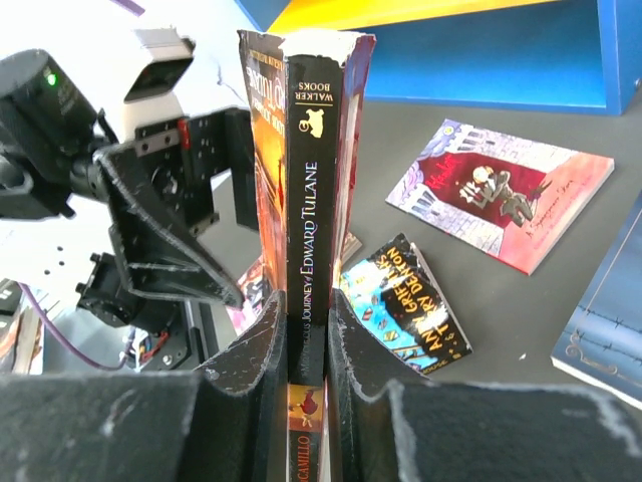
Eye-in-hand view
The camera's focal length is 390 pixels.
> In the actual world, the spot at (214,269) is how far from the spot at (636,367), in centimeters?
approximately 28.9 cm
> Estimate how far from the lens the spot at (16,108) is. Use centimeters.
approximately 24.9 cm
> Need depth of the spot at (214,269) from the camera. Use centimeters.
approximately 24.8 cm
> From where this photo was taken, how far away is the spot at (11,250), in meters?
approximately 0.469 m
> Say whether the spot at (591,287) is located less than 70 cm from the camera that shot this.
yes
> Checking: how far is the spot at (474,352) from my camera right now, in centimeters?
approximately 34.6 cm
